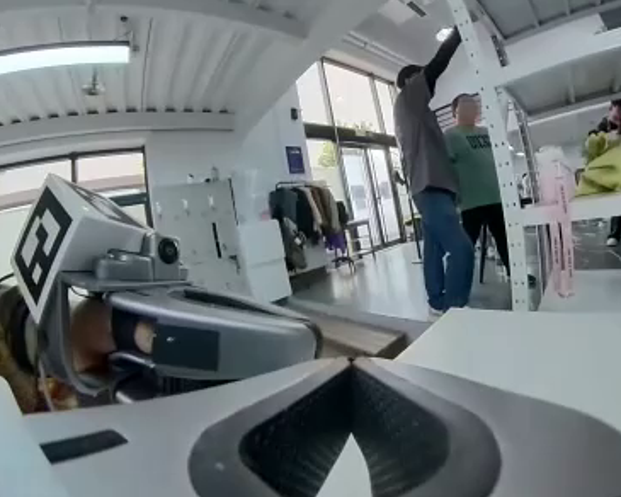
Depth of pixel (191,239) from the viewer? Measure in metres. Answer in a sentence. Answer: The distance from the camera to pixel (191,239) is 3.078 metres.
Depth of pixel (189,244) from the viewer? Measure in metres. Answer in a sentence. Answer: The distance from the camera to pixel (189,244) is 3.068 metres.
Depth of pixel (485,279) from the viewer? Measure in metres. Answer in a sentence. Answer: The distance from the camera to pixel (485,279) is 2.149 metres.
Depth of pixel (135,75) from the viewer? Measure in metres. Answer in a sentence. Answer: The distance from the camera to pixel (135,75) is 2.256 metres.
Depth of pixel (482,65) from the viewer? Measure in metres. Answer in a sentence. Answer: The distance from the camera to pixel (482,65) is 0.555 metres.
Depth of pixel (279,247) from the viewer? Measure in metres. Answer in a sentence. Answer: The distance from the camera to pixel (279,247) is 3.514 metres.
